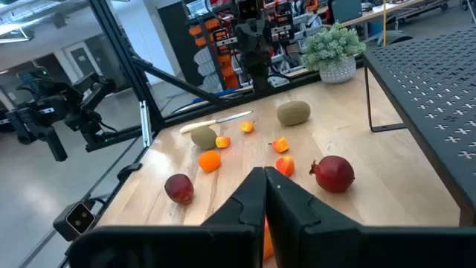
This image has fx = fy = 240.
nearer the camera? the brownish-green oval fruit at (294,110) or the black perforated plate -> the black perforated plate
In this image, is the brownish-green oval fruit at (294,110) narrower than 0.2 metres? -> yes
